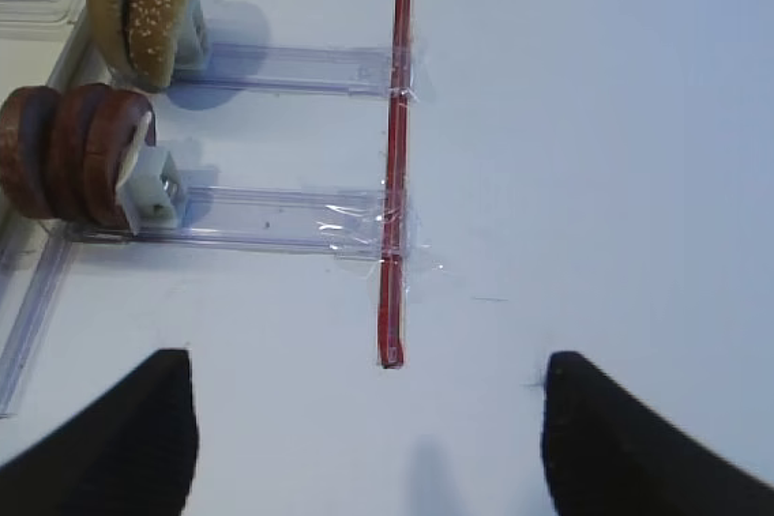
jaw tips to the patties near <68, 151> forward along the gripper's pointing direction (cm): 17.3
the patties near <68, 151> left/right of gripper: left
